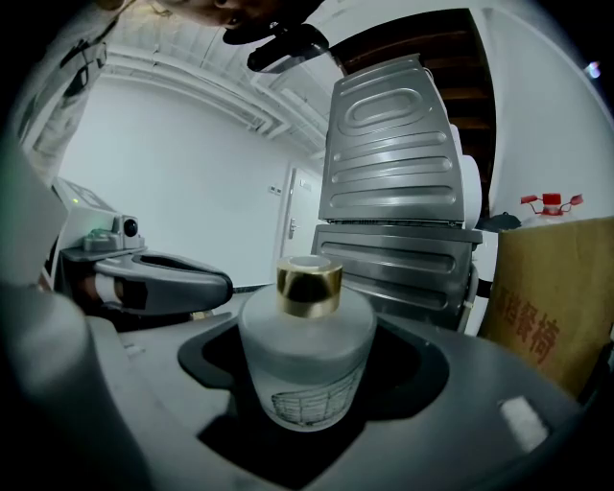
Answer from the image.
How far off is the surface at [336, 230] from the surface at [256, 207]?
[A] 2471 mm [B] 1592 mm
[B] 1592 mm
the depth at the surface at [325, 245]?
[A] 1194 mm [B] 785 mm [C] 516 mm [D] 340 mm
[C] 516 mm
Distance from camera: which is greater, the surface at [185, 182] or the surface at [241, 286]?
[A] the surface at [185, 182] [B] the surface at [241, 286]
[B] the surface at [241, 286]
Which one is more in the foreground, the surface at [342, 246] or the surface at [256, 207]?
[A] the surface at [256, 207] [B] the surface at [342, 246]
[B] the surface at [342, 246]
